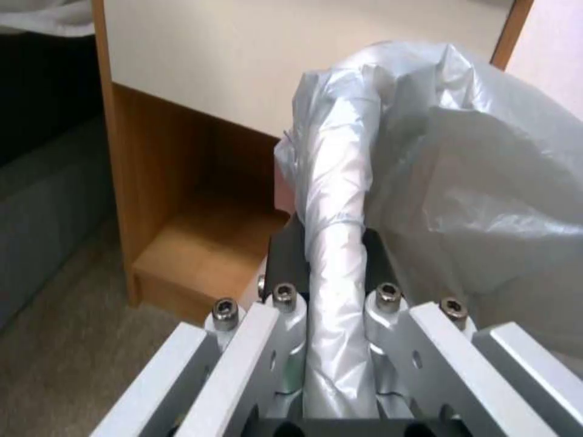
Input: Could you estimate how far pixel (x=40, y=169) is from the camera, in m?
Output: 0.42 metres
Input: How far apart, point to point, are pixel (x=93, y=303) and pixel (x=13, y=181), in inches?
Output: 7 inches
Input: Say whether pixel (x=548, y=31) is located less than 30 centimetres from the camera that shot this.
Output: No
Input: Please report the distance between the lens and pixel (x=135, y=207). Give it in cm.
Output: 44 centimetres
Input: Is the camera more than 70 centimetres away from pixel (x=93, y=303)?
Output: No
